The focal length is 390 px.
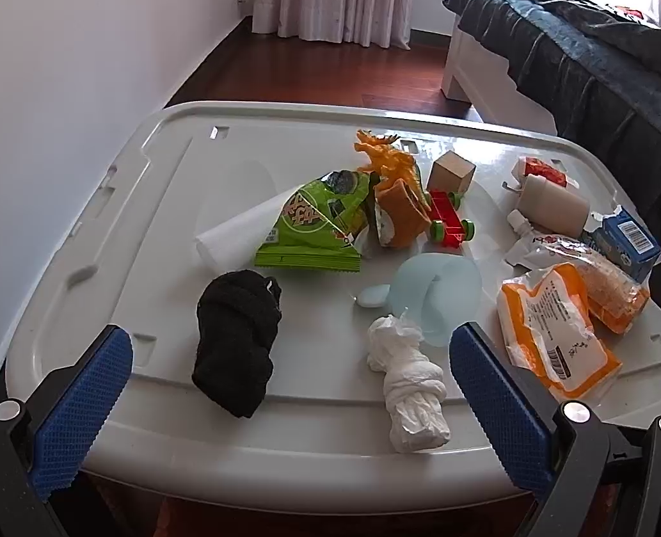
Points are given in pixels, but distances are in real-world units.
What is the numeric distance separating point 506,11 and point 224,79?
1084mm

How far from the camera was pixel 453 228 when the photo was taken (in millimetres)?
336

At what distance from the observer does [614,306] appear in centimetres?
26.3

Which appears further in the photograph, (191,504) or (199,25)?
(199,25)

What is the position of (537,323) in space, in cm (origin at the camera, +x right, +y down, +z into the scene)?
(15.2, 4.4, 25.9)

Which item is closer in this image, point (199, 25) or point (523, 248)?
point (523, 248)

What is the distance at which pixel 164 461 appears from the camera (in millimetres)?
190

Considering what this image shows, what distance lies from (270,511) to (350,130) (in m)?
0.41

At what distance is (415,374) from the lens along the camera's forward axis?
0.22 meters

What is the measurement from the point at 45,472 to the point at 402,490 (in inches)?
7.68

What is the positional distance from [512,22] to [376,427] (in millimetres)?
941

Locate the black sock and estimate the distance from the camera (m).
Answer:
[238, 344], 0.204 m

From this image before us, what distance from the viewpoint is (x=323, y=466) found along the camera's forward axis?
204 mm

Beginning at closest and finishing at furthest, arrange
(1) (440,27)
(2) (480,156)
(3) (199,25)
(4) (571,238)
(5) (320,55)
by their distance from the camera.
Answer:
(4) (571,238) < (2) (480,156) < (3) (199,25) < (5) (320,55) < (1) (440,27)

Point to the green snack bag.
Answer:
(322, 222)

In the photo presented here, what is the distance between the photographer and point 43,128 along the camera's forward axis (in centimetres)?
50.0

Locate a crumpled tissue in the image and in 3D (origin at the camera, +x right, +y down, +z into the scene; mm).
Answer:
(408, 382), at (45, 65, 215)

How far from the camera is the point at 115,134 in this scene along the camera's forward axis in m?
0.75

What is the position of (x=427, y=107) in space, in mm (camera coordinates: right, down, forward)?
(373, -587, 1345)

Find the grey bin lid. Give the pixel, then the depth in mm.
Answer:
(85, 254), 278 mm

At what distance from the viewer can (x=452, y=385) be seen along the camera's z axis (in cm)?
25.1
